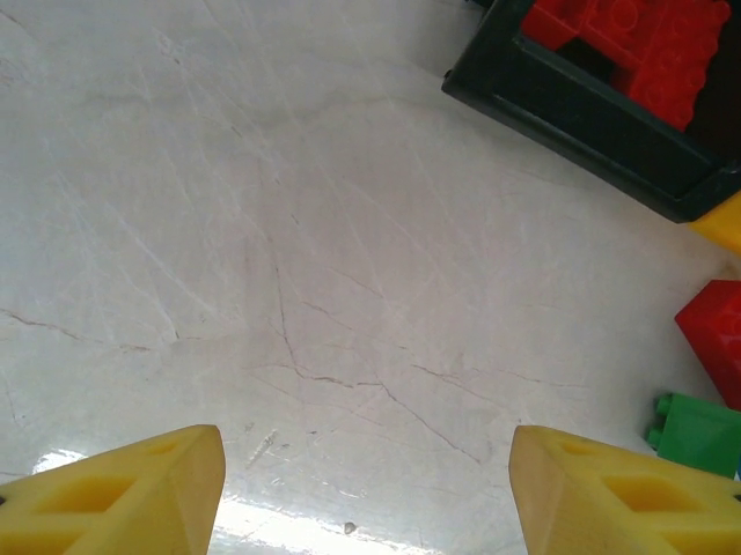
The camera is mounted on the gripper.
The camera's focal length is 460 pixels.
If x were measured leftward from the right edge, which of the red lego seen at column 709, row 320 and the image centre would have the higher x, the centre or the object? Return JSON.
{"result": "the centre"}
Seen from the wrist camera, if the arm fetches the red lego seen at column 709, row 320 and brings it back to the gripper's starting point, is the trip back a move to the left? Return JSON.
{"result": "yes"}
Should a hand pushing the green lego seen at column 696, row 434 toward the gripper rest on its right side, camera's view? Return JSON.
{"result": "yes"}
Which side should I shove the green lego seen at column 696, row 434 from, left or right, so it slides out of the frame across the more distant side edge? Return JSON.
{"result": "right"}
